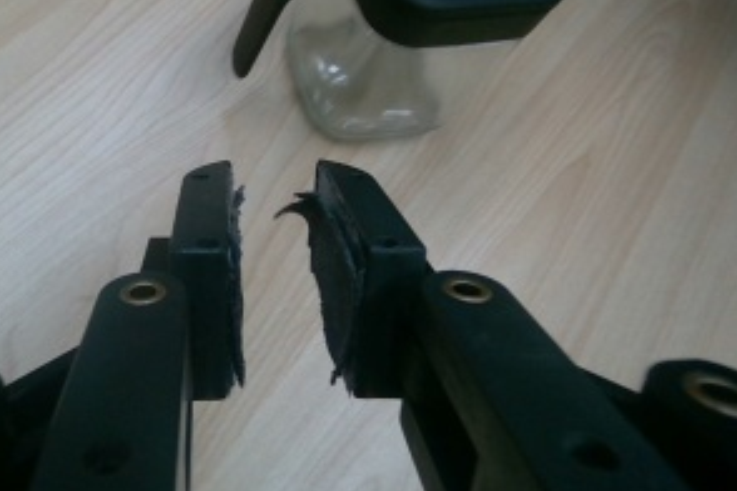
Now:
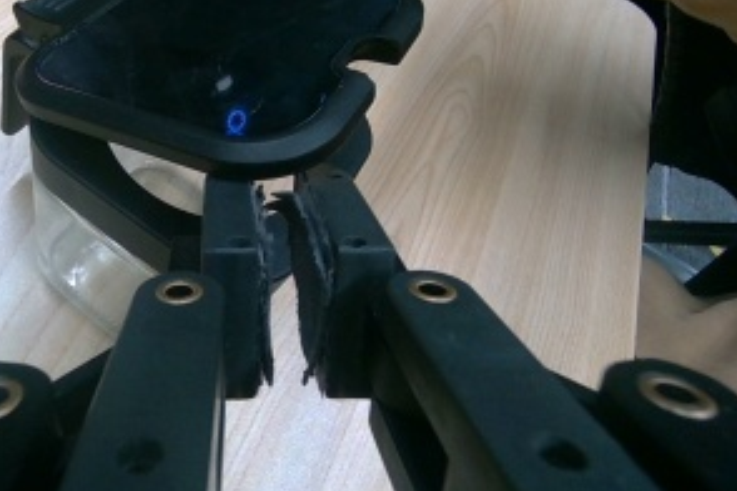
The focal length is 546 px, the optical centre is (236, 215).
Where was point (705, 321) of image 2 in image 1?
out of view
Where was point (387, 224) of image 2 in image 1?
[578, 145]
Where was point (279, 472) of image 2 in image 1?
hidden
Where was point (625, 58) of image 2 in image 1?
out of view
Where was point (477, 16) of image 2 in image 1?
out of view
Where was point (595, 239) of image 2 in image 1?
out of view
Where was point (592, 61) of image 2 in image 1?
out of view
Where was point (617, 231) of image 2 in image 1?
out of view
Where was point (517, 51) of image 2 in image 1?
out of view
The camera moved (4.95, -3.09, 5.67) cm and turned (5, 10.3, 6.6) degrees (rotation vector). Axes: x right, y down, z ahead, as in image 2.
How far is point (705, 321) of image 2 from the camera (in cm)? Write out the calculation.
Match in image 1: out of view, so can't triangulate
Depth ≈ 28.8 cm
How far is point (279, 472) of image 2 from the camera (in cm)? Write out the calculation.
Match in image 1: hidden, so can't triangulate
Depth ≈ 18.0 cm
